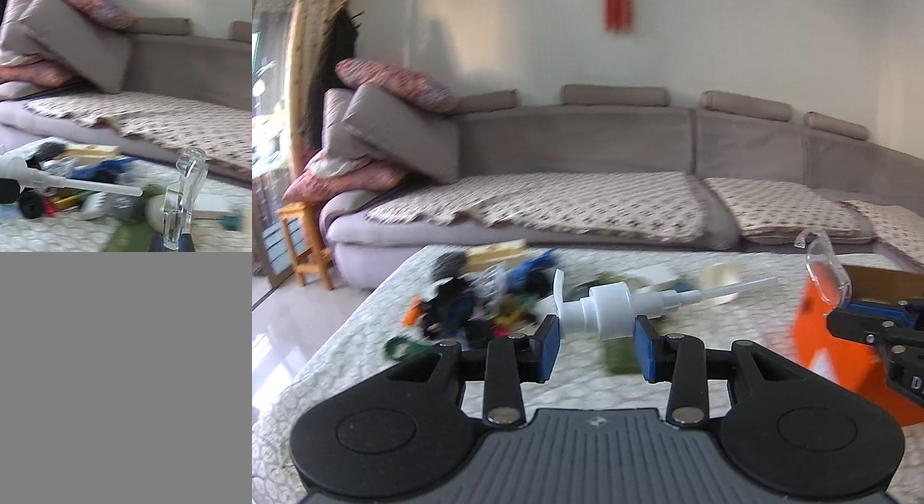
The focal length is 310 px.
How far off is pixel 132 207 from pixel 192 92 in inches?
48.42

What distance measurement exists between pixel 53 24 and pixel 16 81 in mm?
321

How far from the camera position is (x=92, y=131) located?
3.459ft

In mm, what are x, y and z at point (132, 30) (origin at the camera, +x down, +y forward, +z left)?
(-536, 1676, -24)

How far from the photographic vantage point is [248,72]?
54.83 inches

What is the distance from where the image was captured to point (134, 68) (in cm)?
169.5

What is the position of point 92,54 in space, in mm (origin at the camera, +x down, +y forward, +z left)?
(-345, 1461, 165)

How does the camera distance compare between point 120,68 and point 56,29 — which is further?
point 120,68

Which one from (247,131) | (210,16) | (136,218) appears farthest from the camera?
(210,16)

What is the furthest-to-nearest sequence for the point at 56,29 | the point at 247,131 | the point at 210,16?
the point at 210,16, the point at 56,29, the point at 247,131

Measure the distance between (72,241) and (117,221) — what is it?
7.2cm

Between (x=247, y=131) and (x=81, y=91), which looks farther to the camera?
(x=81, y=91)

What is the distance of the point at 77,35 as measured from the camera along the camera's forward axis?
140.7 cm

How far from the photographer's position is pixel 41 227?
1.257 ft

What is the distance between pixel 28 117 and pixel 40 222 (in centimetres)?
89.4

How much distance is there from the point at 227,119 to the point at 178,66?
0.53 m

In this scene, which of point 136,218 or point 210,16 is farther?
point 210,16

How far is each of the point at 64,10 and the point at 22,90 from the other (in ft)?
1.37

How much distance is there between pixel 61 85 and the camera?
1474 mm

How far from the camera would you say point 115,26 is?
1508mm

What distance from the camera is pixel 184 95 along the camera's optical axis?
156.8 cm

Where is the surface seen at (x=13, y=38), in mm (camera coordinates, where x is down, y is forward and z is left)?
(-408, 1311, 515)

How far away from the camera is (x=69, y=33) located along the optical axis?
1380mm
